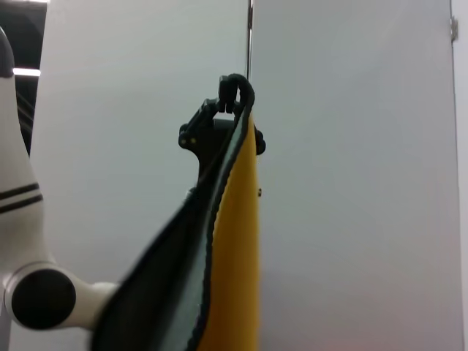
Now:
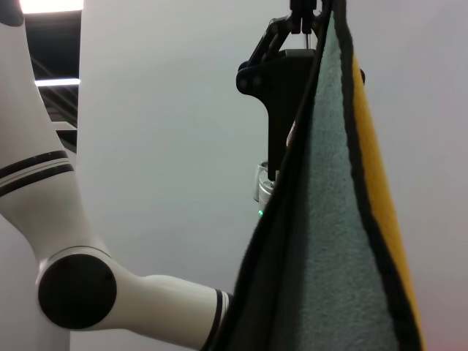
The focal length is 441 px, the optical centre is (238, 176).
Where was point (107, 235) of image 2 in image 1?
[53, 241]
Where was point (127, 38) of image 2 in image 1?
[88, 62]
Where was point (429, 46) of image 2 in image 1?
[345, 106]
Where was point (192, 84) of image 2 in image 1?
[146, 112]
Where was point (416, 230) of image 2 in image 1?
[321, 255]
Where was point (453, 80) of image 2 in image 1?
[361, 136]
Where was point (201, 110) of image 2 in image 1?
[151, 136]
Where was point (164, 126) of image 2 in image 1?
[116, 146]
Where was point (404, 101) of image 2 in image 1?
[322, 148]
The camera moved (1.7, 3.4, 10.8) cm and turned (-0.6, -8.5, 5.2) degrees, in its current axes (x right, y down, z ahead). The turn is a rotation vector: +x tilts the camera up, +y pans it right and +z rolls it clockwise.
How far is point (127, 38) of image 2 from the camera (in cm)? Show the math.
Match in image 1: (88, 62)
Lens distortion: small
With the camera's turn undone = (88, 62) rotated by (0.6, 8.5, -5.2) degrees = (148, 72)
Shift in y = 72 − 38 = 34 px
Pixels from centre = 72 − 176 = -104 px
Depth = (focal length × move down − pixels from centre × move ahead) ÷ shift = (441 × 3.4 − (-104) × 10.8) ÷ 34 = (1499.4 − (-1123.2)) ÷ 34 = 2622.6 ÷ 34 = 77.1 cm
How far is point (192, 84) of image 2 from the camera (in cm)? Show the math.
Match in image 1: (146, 112)
Lens distortion: small
With the camera's turn undone = (146, 112) rotated by (0.6, 8.5, -5.2) degrees = (207, 114)
Shift in y = 114 − 84 = 30 px
Pixels from centre = 114 − 176 = -62 px
Depth = (focal length × move down − pixels from centre × move ahead) ÷ shift = (441 × 3.4 − (-62) × 10.8) ÷ 30 = (1499.4 − (-669.6)) ÷ 30 = 2169 ÷ 30 = 72.3 cm
